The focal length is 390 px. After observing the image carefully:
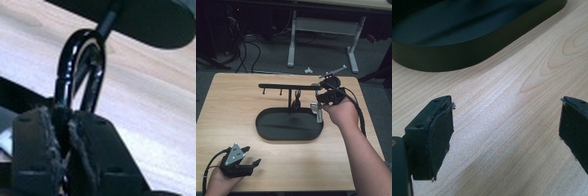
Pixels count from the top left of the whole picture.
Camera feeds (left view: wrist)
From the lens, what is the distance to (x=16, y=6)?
0.346 m

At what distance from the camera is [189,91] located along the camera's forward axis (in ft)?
1.121

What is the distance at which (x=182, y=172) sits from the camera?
313 mm

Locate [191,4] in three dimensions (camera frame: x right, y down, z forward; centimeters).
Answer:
(8.1, -8.3, 37.4)

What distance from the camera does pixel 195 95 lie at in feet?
1.119

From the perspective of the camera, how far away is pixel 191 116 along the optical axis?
0.333 metres

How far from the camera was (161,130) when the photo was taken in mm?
324

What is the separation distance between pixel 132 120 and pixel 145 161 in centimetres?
3.5

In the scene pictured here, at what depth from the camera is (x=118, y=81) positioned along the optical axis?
33.4cm

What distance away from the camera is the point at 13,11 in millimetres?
343

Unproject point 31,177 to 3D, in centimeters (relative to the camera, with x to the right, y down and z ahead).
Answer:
(-1.3, 1.6, 7.6)
